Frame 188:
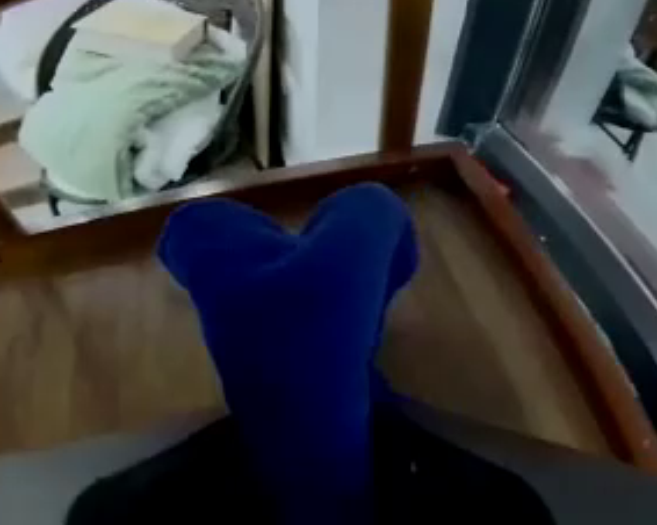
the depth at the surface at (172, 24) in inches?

Roughly 22.2 in from the viewpoint.

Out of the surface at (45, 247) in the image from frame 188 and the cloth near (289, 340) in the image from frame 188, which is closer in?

The cloth near (289, 340) in the image from frame 188 is nearer the lens.

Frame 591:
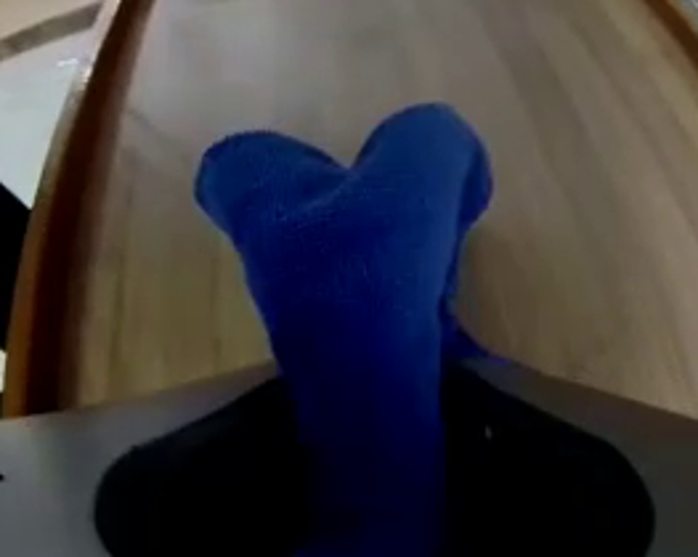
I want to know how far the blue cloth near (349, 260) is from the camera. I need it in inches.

Close to 3.4 in.

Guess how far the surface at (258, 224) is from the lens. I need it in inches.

About 3.6 in from the camera.

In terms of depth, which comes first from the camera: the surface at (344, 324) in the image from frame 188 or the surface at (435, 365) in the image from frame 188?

The surface at (344, 324) in the image from frame 188 is closest.

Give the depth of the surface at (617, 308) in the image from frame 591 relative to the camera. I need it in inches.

It's roughly 4.5 in from the lens.

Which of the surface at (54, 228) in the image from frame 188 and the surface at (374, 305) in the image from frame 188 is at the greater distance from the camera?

The surface at (54, 228) in the image from frame 188 is the more distant one.

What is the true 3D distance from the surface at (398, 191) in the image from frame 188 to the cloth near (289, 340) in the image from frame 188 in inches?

My estimate is 4.5 in.

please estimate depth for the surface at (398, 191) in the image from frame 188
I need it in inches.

Looks like 6.9 in.

